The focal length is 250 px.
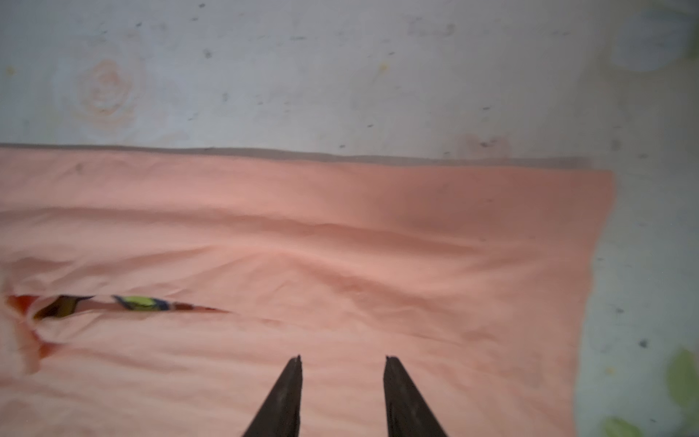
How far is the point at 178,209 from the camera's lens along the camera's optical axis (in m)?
0.186

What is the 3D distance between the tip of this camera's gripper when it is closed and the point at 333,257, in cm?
8.8

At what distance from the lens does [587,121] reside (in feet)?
0.499

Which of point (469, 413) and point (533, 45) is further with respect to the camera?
point (469, 413)

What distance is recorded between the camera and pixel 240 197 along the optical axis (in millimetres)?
179

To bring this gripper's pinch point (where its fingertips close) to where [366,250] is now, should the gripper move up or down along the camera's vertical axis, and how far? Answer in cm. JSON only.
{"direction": "up", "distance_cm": 3.6}

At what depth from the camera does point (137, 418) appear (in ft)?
0.686

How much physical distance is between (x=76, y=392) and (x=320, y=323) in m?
0.232

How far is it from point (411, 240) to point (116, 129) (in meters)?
0.233

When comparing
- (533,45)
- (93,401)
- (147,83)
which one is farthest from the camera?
(93,401)

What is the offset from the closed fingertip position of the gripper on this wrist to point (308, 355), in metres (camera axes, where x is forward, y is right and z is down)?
(0.093, -0.026, 0.040)

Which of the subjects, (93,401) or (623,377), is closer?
(623,377)

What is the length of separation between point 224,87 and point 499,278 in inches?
8.97

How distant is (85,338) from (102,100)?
0.184 metres

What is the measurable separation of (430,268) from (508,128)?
0.322 ft

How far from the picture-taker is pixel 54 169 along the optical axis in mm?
195

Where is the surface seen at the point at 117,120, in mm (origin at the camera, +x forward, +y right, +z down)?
(185, -171, -77)

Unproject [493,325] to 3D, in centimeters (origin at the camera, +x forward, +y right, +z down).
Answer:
(17.1, 10.4, 6.3)

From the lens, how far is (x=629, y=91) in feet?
0.486

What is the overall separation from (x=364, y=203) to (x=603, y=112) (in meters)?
0.155

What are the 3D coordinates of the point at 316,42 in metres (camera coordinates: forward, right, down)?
(0.164, -0.018, -0.117)

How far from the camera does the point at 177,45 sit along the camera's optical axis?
0.174m

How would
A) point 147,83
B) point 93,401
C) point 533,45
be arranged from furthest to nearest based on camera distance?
point 93,401
point 147,83
point 533,45

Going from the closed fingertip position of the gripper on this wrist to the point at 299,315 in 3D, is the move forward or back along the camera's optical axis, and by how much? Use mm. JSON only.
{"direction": "forward", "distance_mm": 90}

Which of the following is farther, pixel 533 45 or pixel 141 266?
pixel 141 266

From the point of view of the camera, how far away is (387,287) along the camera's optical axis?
0.175 metres

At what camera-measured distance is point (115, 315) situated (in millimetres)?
202
